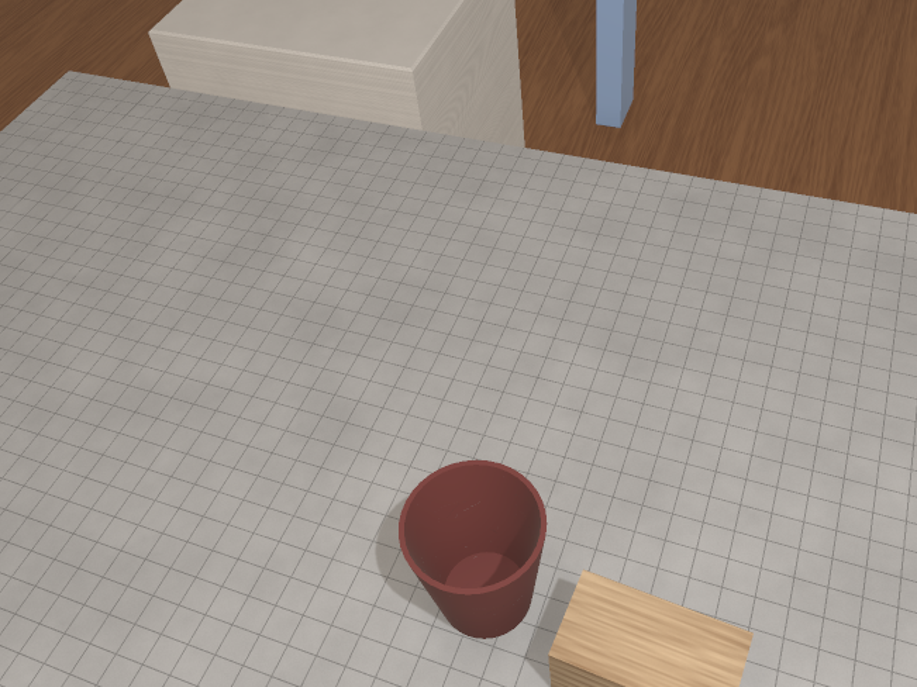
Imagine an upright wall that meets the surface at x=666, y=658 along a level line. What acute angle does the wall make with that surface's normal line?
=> 0°
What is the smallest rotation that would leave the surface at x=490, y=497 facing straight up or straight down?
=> 82°
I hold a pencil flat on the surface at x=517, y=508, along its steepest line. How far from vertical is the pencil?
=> 8°
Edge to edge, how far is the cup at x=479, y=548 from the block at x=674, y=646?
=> 0.021 m
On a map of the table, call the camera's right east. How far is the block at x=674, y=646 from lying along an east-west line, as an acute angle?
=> 26°
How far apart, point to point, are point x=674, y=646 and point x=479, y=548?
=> 0.132 m
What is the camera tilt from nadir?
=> 40°
